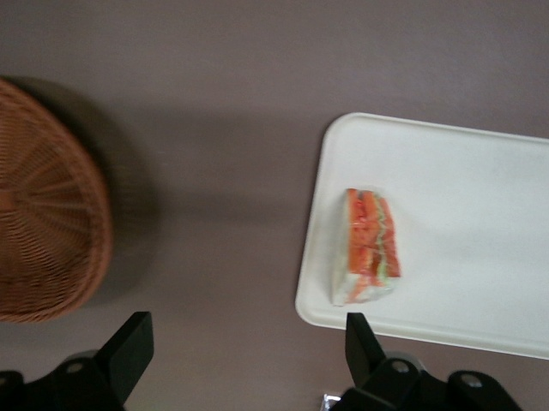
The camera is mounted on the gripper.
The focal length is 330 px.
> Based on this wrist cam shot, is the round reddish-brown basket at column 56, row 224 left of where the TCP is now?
yes
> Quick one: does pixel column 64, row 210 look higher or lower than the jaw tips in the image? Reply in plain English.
Pixel column 64, row 210 is higher in the image.
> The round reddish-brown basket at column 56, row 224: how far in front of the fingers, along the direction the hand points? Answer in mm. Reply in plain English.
To be level with the round reddish-brown basket at column 56, row 224, the gripper must still advance 239 mm.
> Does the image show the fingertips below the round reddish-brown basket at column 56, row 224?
Yes.
